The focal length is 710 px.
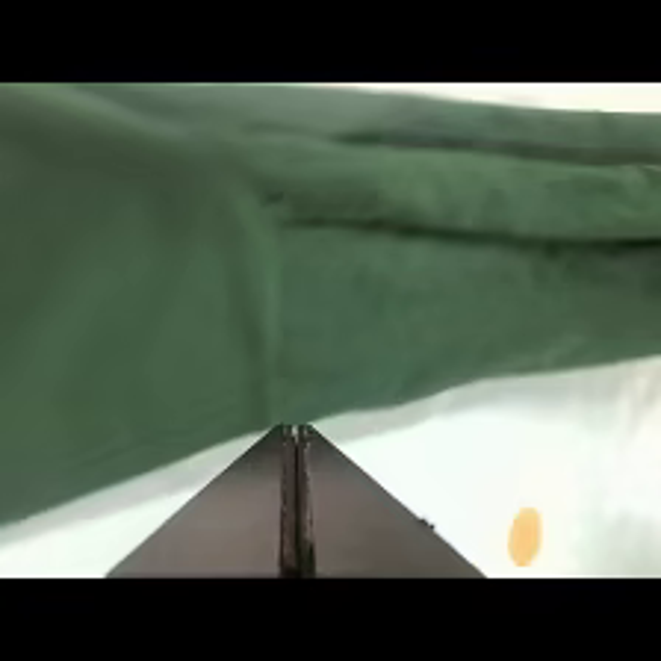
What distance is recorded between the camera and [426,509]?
39.9cm

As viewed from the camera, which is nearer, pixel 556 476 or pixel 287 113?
pixel 287 113

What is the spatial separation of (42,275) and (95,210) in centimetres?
3.4

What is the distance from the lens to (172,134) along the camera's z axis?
0.990 feet

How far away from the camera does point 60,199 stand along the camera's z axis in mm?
273

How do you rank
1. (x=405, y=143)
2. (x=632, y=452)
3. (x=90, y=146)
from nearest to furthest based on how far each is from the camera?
(x=90, y=146)
(x=405, y=143)
(x=632, y=452)

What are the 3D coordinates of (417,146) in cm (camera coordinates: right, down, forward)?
(6.0, -10.8, 39.0)

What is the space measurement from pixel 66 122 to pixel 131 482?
0.147 metres

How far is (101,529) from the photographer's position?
0.288m

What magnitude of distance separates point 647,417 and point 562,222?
0.628 feet

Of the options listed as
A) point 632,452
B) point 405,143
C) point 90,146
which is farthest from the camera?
point 632,452

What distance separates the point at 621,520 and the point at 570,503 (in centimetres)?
6.5

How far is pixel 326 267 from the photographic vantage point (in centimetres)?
35.0

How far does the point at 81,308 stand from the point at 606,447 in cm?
38.8

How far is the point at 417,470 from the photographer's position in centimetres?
39.5

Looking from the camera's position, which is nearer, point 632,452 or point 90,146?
point 90,146

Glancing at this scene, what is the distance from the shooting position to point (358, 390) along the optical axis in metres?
0.367

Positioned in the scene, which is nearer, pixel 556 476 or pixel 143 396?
pixel 143 396

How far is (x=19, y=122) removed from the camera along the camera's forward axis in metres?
0.264

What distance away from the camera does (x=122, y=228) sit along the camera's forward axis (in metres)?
0.288

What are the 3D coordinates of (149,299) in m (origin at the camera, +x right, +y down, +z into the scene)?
(-0.066, -0.018, 0.296)

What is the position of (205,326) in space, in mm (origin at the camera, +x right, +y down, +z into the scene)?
(-45, -7, 312)

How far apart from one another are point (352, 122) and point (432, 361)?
13.5 centimetres
